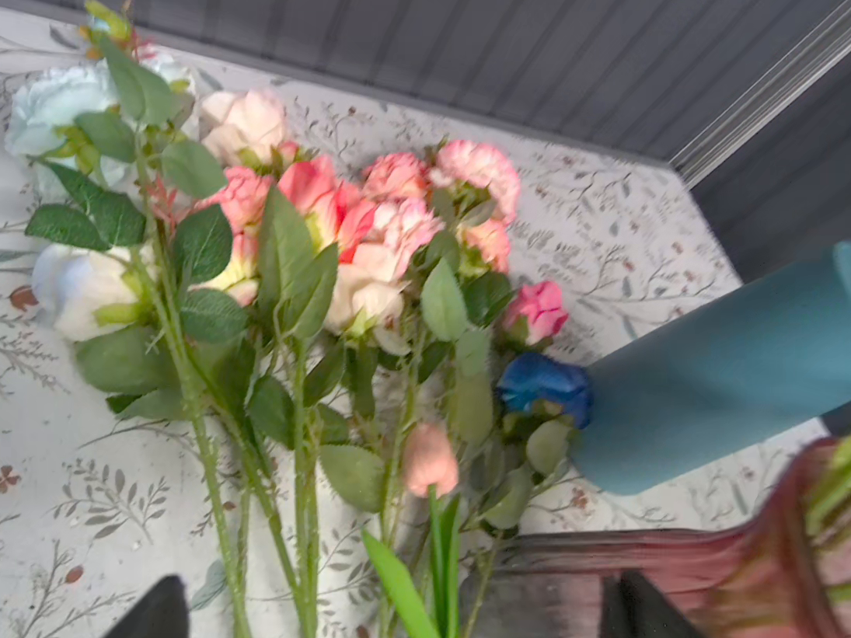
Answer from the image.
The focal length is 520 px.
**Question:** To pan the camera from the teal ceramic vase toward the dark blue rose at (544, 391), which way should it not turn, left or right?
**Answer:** right

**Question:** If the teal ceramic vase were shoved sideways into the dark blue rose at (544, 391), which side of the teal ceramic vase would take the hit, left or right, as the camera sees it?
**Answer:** left

